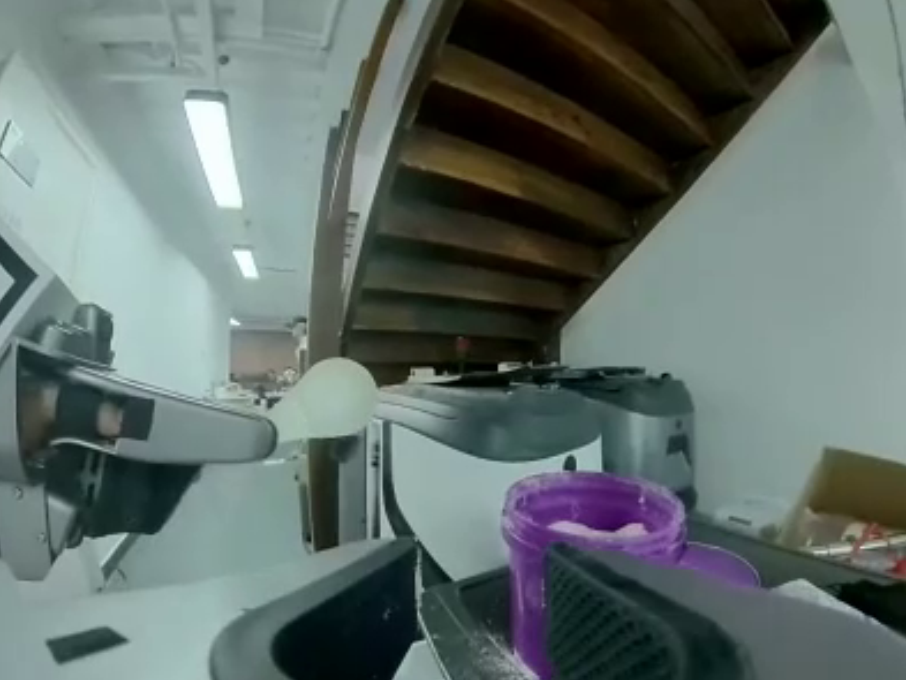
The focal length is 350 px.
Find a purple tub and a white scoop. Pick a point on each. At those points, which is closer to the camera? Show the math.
Purple tub: at (598, 501), depth ≈ 37.9 cm
White scoop: at (335, 395), depth ≈ 20.0 cm
Depths: 20.0 < 37.9
Answer: white scoop
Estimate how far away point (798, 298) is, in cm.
101.0
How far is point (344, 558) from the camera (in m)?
0.08
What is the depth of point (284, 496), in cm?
268.1
